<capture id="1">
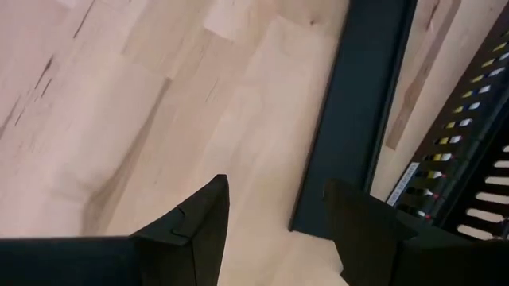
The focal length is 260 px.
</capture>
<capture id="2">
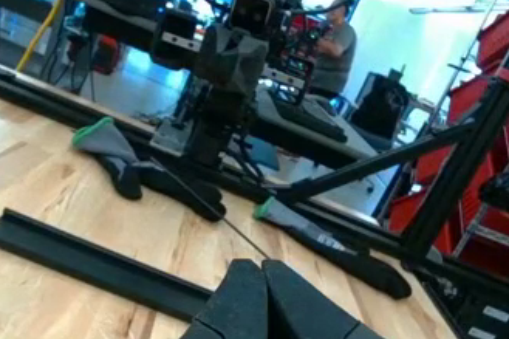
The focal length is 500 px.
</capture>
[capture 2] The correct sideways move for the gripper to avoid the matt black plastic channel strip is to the right.
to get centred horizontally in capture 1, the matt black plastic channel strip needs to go left.
